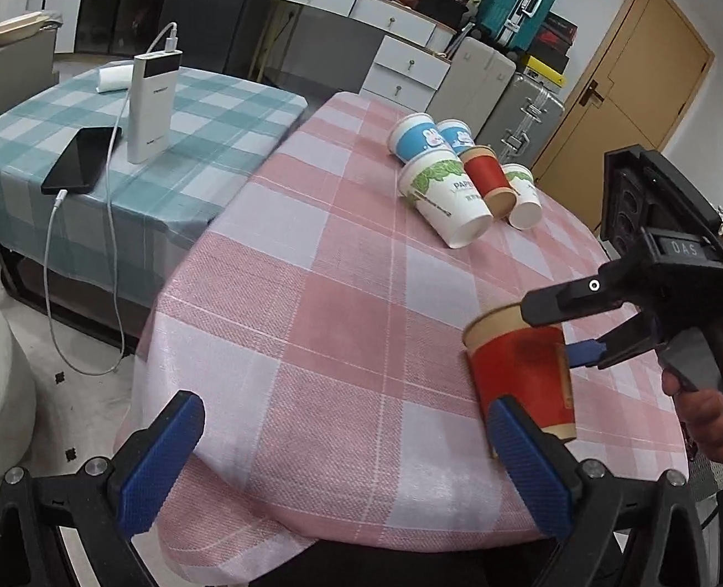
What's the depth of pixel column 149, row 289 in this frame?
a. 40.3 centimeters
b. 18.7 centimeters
a
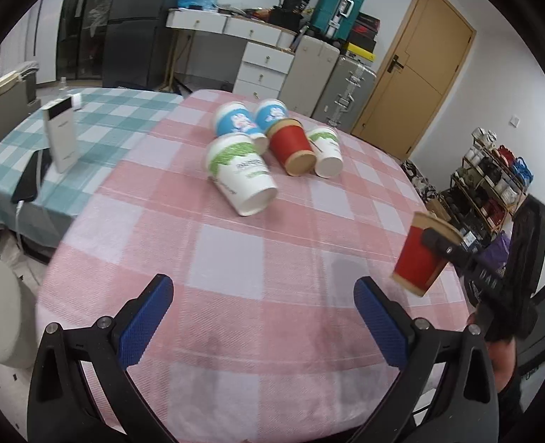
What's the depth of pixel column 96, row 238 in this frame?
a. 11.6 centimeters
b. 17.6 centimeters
b
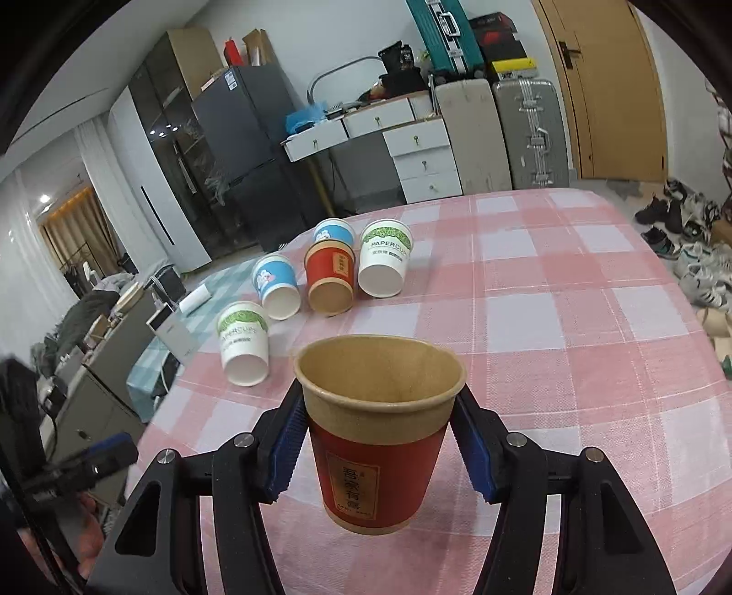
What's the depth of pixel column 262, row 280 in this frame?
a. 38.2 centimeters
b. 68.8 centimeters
a
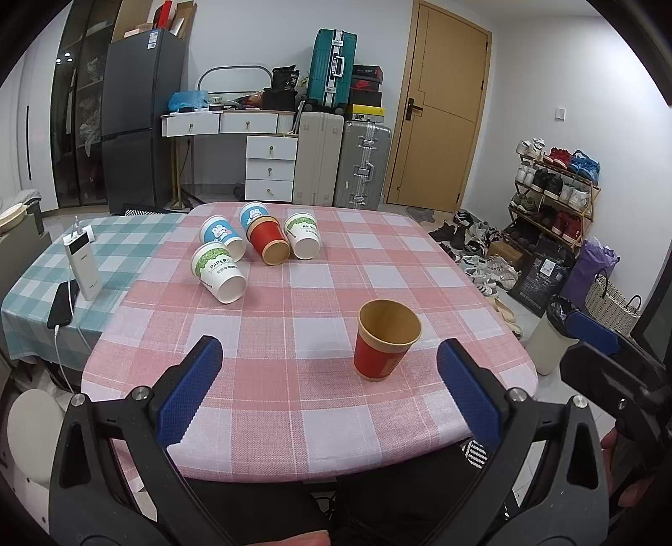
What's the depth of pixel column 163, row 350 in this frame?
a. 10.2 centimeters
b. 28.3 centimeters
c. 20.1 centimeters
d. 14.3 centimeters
b
